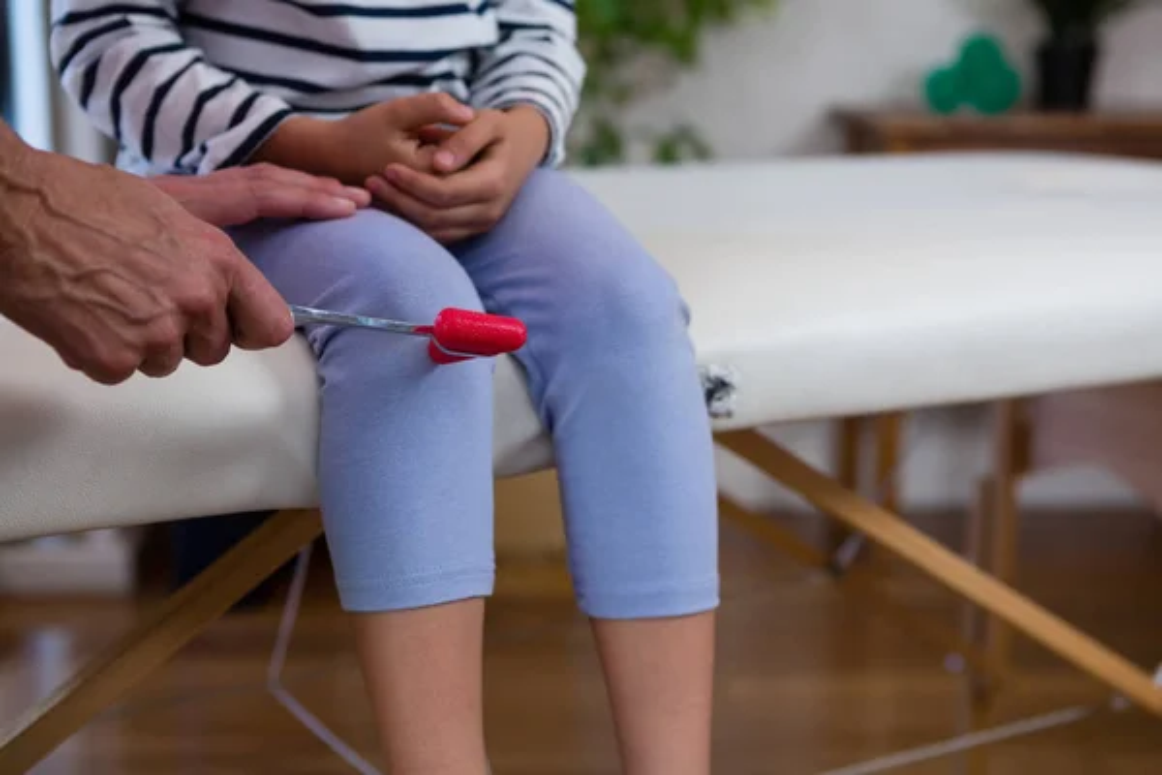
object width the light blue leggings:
0.9 feet
